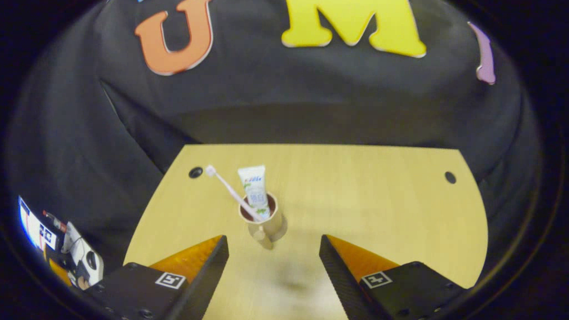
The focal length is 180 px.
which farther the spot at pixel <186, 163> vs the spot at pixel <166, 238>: the spot at pixel <186, 163>
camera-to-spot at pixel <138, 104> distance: 50.1 centimeters
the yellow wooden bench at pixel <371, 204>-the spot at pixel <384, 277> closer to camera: the spot at pixel <384, 277>
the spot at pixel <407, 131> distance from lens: 46.3 centimeters
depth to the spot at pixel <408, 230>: 33.0 centimeters
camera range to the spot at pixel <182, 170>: 57.7 centimeters
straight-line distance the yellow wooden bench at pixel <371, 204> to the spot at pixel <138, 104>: 89.6 centimeters
